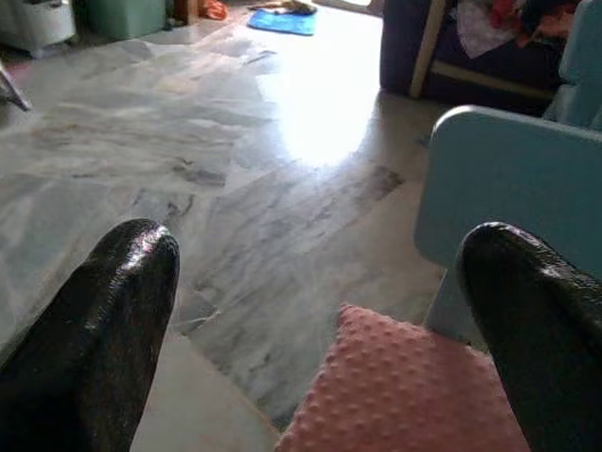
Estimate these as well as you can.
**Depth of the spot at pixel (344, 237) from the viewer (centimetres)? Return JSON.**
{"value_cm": 125.8}

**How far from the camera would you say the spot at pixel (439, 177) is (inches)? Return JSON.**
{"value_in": 20.3}

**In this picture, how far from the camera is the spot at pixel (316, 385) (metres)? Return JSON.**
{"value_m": 0.561}

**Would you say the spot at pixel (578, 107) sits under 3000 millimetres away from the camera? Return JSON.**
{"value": true}

